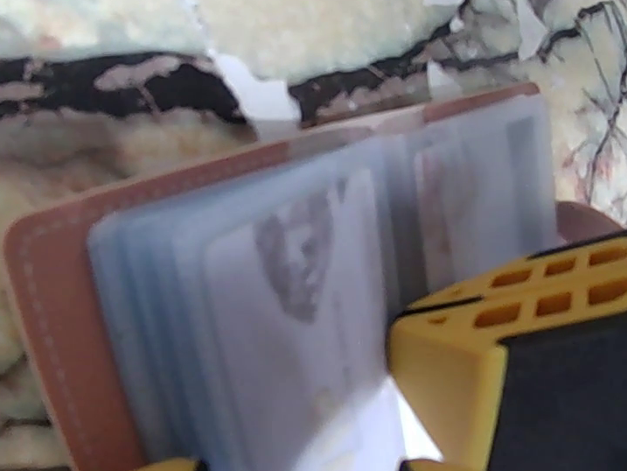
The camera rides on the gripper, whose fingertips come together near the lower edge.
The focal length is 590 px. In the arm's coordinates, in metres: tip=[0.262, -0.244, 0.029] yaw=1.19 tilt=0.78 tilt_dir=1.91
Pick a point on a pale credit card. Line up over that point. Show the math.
Pale credit card: at (321, 464)
Where the gripper would land: (259, 456)
Offset right in the picture ~ 0.019 m
Offset up in the picture ~ -0.009 m
Picture right, in the arm's axes = (cos(yaw), sin(yaw)) = (cos(1.19), sin(1.19)) = (0.372, 0.928)
Picture up, in the arm's axes = (-sin(yaw), cos(yaw)) = (-0.928, 0.372)
Move = offset right * picture right + offset up * picture up = 0.019 * (0.372, 0.928) + (-0.009) * (-0.928, 0.372) = (0.015, 0.014) m
New position = tip + move = (0.262, -0.244) + (0.015, 0.014) = (0.277, -0.230) m
Distance to move = sqrt(0.015**2 + 0.014**2) = 0.021 m
Lined up before the move (within 0.02 m)? 0.021 >= 0.02, so no
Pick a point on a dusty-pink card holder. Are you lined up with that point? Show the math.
Dusty-pink card holder: at (58, 288)
Where the gripper would land: (259, 456)
Offset right in the picture ~ -0.031 m
Offset up in the picture ~ 0.032 m
Picture right, in the arm's axes = (cos(yaw), sin(yaw)) = (cos(1.19), sin(1.19)) = (0.372, 0.928)
Picture up, in the arm's axes = (-sin(yaw), cos(yaw)) = (-0.928, 0.372)
Move = offset right * picture right + offset up * picture up = -0.031 * (0.372, 0.928) + 0.032 * (-0.928, 0.372) = (-0.041, -0.017) m
New position = tip + move = (0.262, -0.244) + (-0.041, -0.017) = (0.221, -0.261) m
Distance to move = sqrt((-0.041)**2 + (-0.017)**2) = 0.044 m
Lined up (within 0.02 m)? 0.044 >= 0.02, so no
